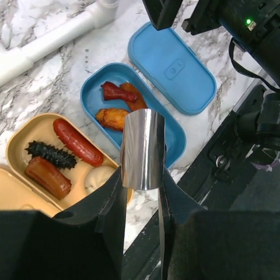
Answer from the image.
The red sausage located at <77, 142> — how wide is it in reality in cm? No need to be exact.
3
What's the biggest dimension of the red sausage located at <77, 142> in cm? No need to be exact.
9
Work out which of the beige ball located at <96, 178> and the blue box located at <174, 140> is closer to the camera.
beige ball
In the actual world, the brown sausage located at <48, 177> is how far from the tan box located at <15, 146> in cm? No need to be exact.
6
